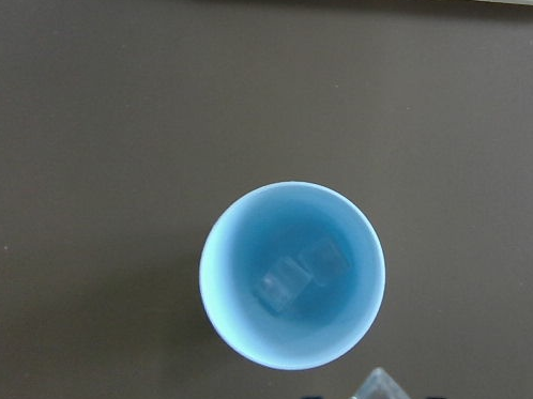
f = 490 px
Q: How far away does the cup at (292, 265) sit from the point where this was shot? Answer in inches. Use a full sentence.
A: In camera coordinates, the cup at (292, 265) has a depth of 10.8 in.
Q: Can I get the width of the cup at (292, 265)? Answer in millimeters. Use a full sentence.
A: The cup at (292, 265) is approximately 75 mm in width.
